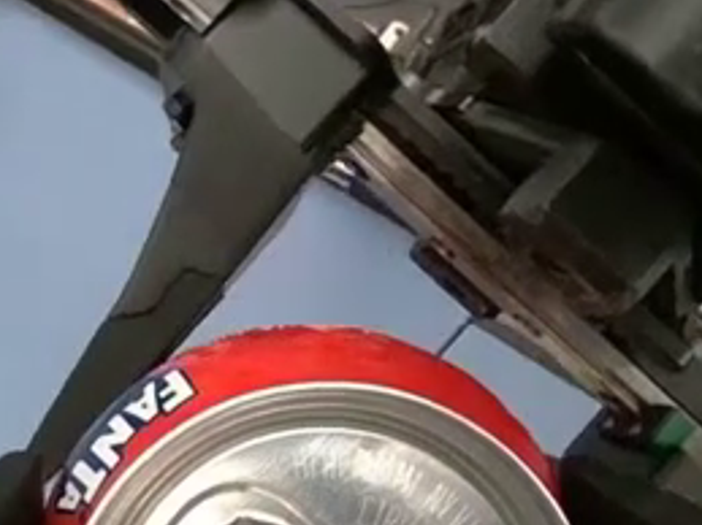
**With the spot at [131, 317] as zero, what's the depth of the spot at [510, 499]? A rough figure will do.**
-3 centimetres

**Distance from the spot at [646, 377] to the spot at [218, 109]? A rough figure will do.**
9 centimetres

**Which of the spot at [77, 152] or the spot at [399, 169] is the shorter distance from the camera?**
the spot at [399, 169]

